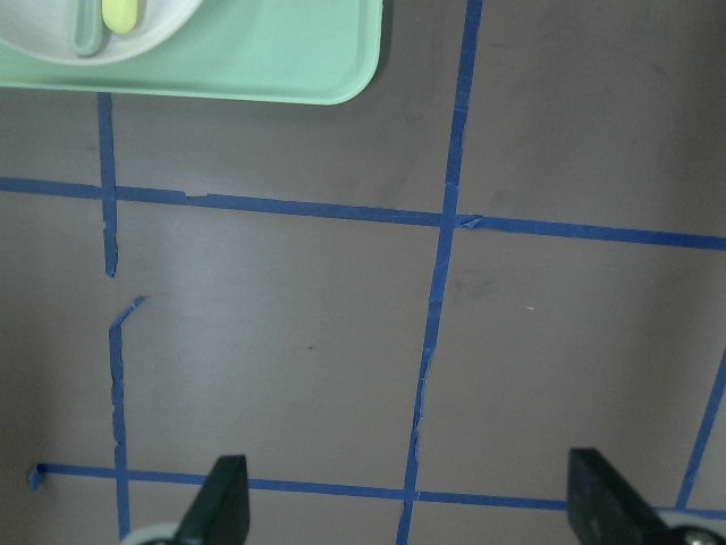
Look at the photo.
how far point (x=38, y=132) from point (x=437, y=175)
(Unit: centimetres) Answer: approx 27.9 cm
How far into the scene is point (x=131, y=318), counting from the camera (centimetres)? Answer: It's roughly 40.2 cm from the lens.
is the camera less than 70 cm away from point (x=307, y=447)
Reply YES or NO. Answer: YES
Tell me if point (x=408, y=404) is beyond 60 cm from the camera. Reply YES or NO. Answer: NO
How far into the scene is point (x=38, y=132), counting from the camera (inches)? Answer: 14.3 in.
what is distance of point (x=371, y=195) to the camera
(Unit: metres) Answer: 0.377 m, roughly.
